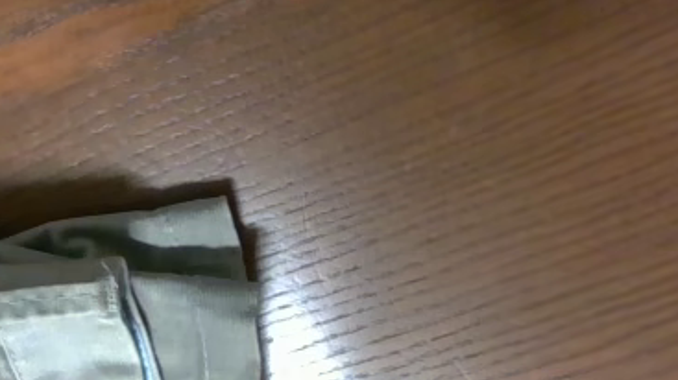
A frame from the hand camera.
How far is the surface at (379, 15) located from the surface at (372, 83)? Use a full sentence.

Taking depth into account, the surface at (379, 15) and the surface at (372, 83) are 1.8 cm apart.

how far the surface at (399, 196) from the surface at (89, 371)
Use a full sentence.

The distance of the surface at (399, 196) from the surface at (89, 371) is about 11.4 cm.

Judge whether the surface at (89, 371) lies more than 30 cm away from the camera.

nope

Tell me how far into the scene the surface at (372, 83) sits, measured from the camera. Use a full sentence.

In camera coordinates, the surface at (372, 83) has a depth of 17.2 cm.

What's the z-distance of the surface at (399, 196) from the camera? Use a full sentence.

From the lens, the surface at (399, 196) is about 18.2 cm away.

